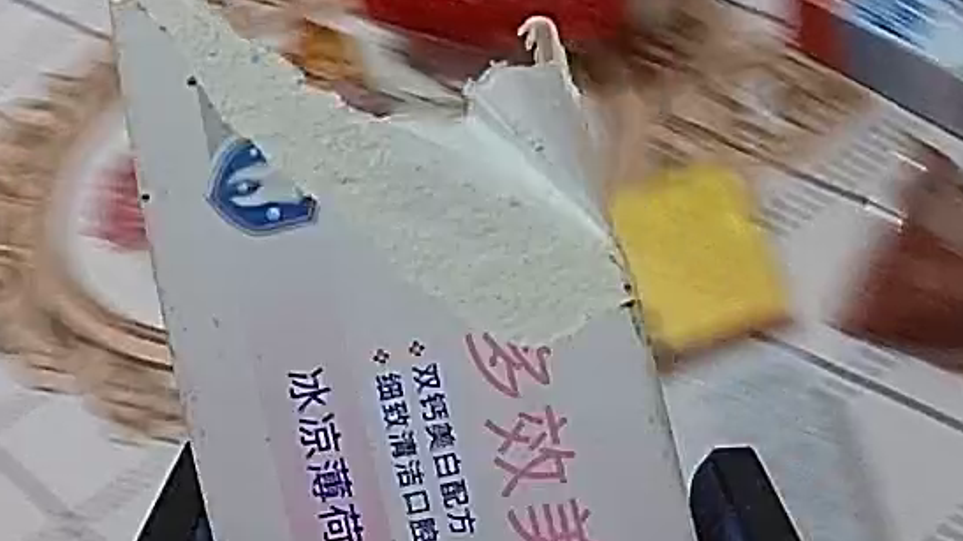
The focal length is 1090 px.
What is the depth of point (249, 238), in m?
0.098
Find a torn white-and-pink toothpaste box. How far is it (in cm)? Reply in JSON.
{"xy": [460, 496], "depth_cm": 9.2}
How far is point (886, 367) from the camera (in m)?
0.302
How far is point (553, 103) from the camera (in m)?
0.110
